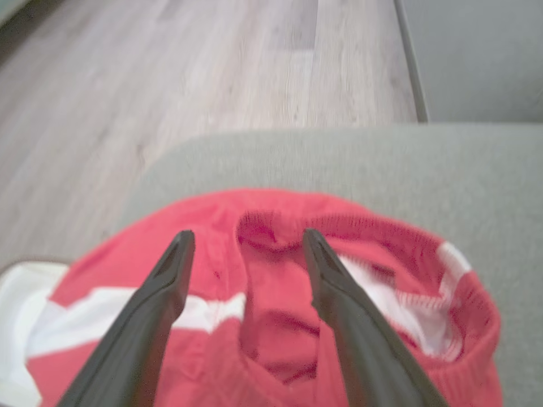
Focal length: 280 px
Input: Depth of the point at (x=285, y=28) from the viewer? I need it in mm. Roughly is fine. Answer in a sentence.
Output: In camera coordinates, the point at (x=285, y=28) has a depth of 1188 mm.
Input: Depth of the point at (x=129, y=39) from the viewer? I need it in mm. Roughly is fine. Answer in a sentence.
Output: In camera coordinates, the point at (x=129, y=39) has a depth of 1403 mm.
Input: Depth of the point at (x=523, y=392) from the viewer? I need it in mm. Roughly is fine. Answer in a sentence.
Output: In camera coordinates, the point at (x=523, y=392) has a depth of 149 mm.
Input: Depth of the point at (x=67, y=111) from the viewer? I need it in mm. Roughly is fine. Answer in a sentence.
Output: In camera coordinates, the point at (x=67, y=111) has a depth of 1119 mm.
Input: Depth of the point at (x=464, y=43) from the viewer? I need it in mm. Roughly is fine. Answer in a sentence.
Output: In camera coordinates, the point at (x=464, y=43) has a depth of 570 mm.
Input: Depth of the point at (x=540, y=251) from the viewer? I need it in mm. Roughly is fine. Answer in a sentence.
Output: In camera coordinates, the point at (x=540, y=251) has a depth of 192 mm.
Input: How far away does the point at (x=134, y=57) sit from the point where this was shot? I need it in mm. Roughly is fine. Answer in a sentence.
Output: The camera is separated from the point at (x=134, y=57) by 1281 mm.
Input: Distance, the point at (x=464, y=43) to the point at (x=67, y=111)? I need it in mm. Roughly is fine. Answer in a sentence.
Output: The distance separating the point at (x=464, y=43) and the point at (x=67, y=111) is roughly 1374 mm.
